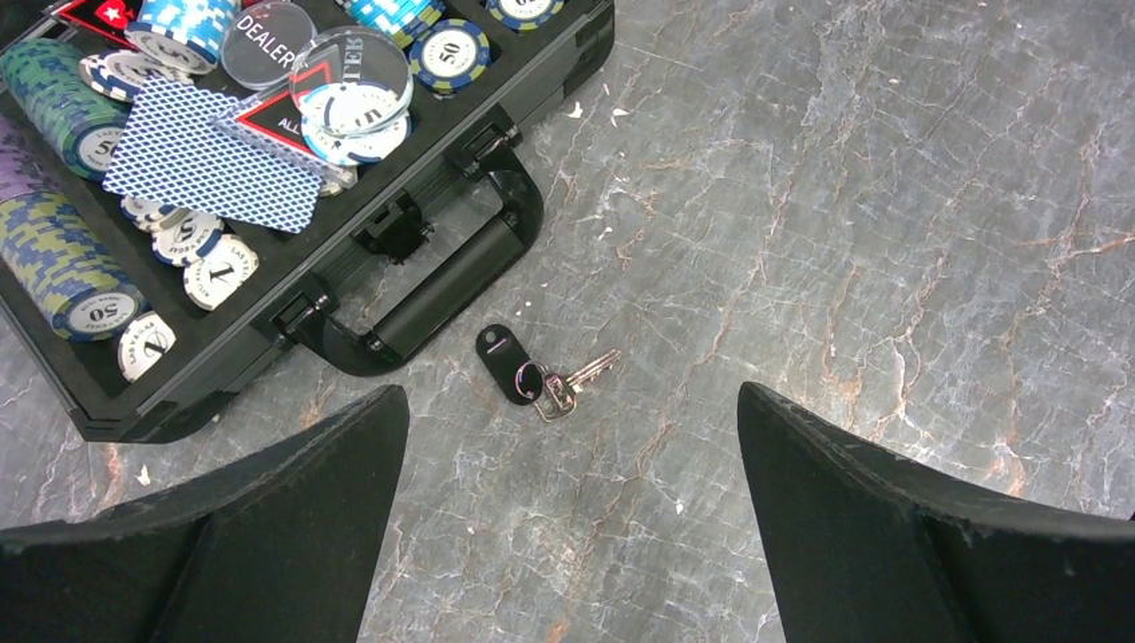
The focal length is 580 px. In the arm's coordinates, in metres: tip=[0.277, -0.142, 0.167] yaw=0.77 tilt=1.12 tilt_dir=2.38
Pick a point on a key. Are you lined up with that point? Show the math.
Key: at (561, 387)
Spot straight below the gripper: (601, 428)
Offset right in the image ≈ -0.020 m
Offset up in the image ≈ 0.021 m
Image right, in the arm's axes = (cos(yaw), sin(yaw)) = (cos(0.77), sin(0.77)) = (0.718, 0.696)
Image up, in the arm's axes = (-sin(yaw), cos(yaw)) = (-0.696, 0.718)
Move = offset right × image right + offset up × image up = -0.020 × (0.718, 0.696) + 0.021 × (-0.696, 0.718) = (-0.029, 0.001) m
Goal = tip + move = (0.277, -0.142) + (-0.029, 0.001) = (0.248, -0.141) m
Distance to move = √((-0.029)² + 0.001²) = 0.029 m
Lined up (within 0.02 m)? 0.029 ≥ 0.02, so no
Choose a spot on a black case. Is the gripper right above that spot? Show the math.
Black case: at (372, 221)
Spot straight below the gripper: (601, 428)
Offset right in the image ≈ -0.102 m
Offset up in the image ≈ 0.093 m
Image right, in the arm's axes = (cos(yaw), sin(yaw)) = (cos(0.77), sin(0.77)) = (0.718, 0.696)
Image up, in the arm's axes = (-sin(yaw), cos(yaw)) = (-0.696, 0.718)
Move = offset right × image right + offset up × image up = -0.102 × (0.718, 0.696) + 0.093 × (-0.696, 0.718) = (-0.138, -0.004) m
Goal = tip + move = (0.277, -0.142) + (-0.138, -0.004) = (0.139, -0.146) m
Distance to move = √((-0.138)² + (-0.004)²) = 0.138 m
Lined up (within 0.02 m)? 0.138 ≥ 0.02, so no
